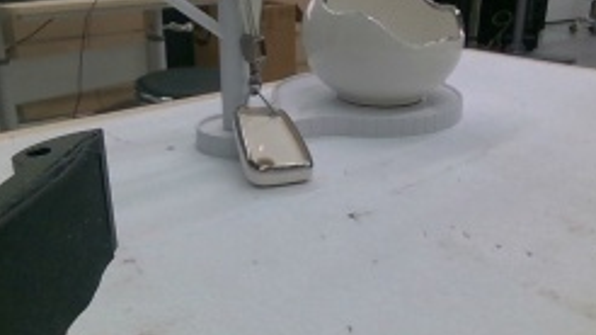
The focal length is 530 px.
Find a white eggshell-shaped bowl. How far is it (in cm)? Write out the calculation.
Location: (384, 37)
Endpoints: (308, 9), (445, 77)
Span in the image = √((445 - 308)² + (77 - 9)²) = 153 px
Physical span ≈ 12.1 cm
Depth = focal length × physical span / span in the image = 530 × 12.1 / 153 = 41.9 cm
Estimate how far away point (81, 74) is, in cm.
181.9
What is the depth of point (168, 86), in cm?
127.2
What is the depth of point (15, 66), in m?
1.660
